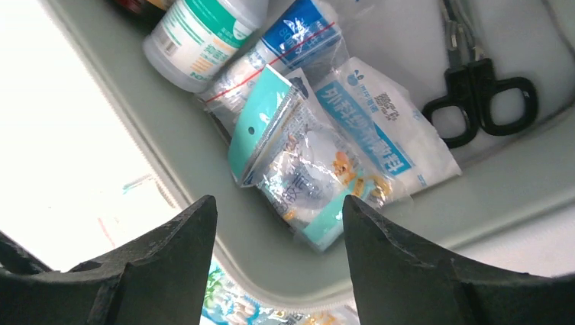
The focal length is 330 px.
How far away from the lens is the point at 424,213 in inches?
7.50

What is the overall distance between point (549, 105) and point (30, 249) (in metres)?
0.46

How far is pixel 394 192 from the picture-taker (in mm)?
207

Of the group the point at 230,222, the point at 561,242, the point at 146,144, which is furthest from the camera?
the point at 561,242

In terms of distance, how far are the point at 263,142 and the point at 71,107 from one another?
189mm

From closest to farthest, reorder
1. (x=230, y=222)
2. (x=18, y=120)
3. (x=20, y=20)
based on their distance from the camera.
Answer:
(x=230, y=222) → (x=20, y=20) → (x=18, y=120)

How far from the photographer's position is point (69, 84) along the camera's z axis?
26.7 centimetres

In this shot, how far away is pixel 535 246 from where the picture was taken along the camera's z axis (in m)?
0.22

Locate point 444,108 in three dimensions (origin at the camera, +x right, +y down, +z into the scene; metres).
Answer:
(0.097, -0.033, 0.202)

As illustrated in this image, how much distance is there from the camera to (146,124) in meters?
0.17

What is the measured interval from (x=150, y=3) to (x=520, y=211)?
223 millimetres

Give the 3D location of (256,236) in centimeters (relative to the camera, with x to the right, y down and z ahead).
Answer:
(-2.0, 4.8, 20.9)

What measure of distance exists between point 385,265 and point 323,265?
114mm

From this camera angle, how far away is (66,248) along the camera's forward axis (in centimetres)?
32.3

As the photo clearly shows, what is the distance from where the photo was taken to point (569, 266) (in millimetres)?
222

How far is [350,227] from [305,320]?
0.17 meters

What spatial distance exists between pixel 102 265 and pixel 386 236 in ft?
0.24

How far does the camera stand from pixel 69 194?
0.986 feet

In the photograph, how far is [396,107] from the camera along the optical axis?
0.19 m

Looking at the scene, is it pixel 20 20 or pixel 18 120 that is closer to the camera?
pixel 20 20

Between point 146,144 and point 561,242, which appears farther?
point 561,242

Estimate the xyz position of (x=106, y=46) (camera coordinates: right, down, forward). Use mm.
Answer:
(-98, -63, 176)

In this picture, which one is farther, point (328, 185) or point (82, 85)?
point (82, 85)
